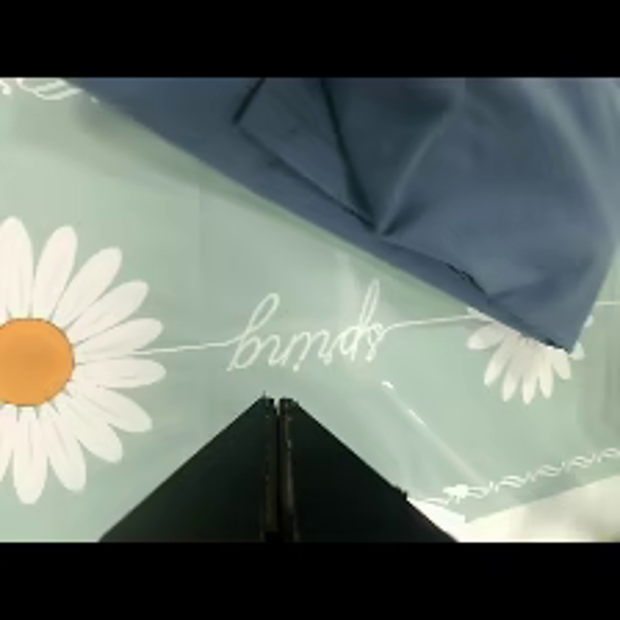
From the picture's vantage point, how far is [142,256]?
0.30 metres

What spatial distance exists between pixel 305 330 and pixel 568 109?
0.772ft

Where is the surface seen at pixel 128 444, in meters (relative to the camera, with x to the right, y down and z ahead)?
(-0.073, 0.057, 0.306)

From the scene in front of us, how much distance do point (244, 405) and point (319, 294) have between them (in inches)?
2.75

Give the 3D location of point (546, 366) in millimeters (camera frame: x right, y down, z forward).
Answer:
(172, 31, 444)

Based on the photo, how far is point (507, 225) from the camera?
1.349 ft

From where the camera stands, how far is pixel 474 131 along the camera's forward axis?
1.280 ft

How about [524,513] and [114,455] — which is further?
[524,513]

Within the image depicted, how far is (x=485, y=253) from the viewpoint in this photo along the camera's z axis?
0.40m

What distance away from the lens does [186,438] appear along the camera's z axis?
0.32m

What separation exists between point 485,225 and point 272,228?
0.479 feet

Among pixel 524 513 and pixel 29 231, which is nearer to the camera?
pixel 29 231

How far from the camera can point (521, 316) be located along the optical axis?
1.382 ft

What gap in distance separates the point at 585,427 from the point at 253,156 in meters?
0.31

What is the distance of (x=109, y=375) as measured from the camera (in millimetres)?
298

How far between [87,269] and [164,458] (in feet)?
0.31

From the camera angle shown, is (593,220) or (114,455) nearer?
(114,455)

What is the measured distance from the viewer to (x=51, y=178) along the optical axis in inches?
10.97

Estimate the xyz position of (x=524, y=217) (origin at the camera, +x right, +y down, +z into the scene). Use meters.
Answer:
(0.148, -0.065, 0.417)

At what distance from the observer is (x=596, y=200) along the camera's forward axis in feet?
1.47

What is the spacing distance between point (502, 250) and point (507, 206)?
2.7 centimetres
